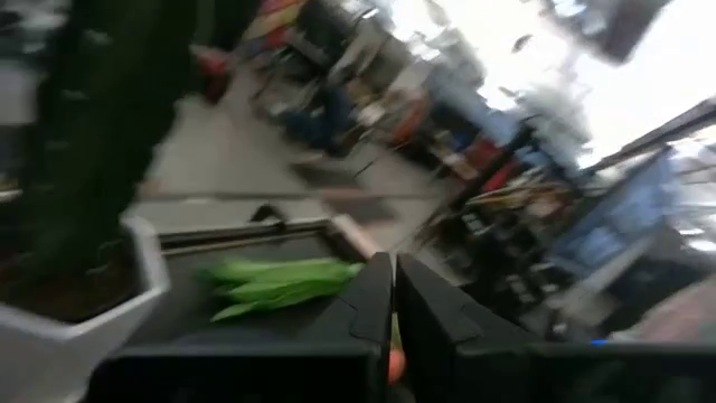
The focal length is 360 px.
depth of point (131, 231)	0.312 m
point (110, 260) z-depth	0.268 m
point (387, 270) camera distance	0.091 m
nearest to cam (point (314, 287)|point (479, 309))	point (479, 309)
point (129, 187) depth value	0.231 m
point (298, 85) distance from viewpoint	3.992 m
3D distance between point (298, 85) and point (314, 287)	3.713 m
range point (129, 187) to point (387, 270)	0.211 m
